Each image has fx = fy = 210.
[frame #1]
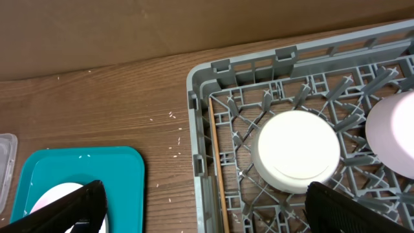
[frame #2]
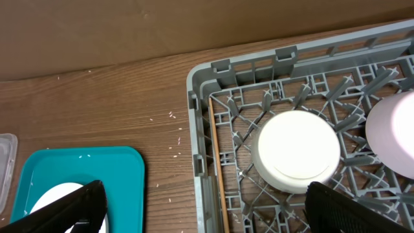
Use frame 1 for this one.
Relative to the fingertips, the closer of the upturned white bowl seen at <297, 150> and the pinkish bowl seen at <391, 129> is the upturned white bowl.
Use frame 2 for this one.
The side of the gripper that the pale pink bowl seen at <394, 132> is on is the right.
